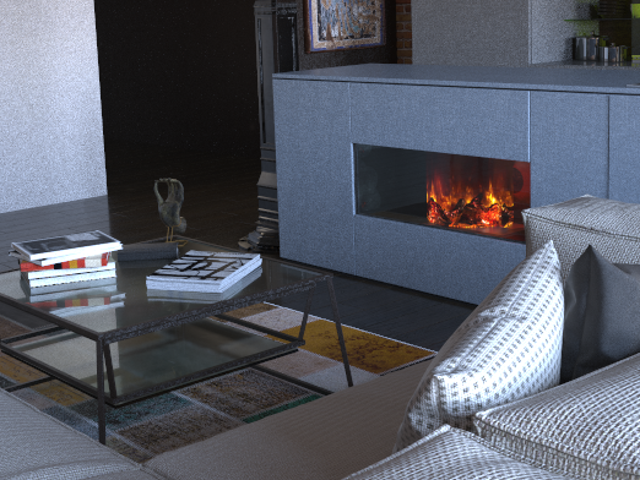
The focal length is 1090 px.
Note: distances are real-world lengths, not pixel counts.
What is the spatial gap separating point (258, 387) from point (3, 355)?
3.16 feet

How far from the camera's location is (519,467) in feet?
4.10

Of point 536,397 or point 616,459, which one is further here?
point 536,397

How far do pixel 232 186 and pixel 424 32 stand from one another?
1.62 m

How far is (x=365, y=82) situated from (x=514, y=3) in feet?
8.31

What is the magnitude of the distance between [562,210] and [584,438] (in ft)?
4.45

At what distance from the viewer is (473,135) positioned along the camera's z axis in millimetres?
3951

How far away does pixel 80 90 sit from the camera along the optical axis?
6462mm

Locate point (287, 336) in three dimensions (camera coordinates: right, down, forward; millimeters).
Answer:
(-94, 273, 3114)

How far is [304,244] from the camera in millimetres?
4761

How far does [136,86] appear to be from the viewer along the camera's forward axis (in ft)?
29.5

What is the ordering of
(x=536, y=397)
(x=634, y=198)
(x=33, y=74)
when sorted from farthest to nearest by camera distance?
(x=33, y=74), (x=634, y=198), (x=536, y=397)

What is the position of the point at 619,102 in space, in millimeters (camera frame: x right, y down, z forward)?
(947, -438, 3490)

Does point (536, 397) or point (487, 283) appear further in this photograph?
point (487, 283)

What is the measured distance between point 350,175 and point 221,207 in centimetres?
183

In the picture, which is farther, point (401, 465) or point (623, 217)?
point (623, 217)

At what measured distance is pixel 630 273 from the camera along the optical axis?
170 cm

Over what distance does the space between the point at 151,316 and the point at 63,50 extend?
4039mm

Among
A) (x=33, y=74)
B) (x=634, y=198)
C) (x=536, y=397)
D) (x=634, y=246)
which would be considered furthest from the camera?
(x=33, y=74)

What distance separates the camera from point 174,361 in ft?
9.84

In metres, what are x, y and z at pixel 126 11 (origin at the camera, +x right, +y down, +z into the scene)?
(-1.61, -1.90, 8.90)

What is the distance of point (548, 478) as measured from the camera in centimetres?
122

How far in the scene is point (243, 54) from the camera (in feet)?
25.8
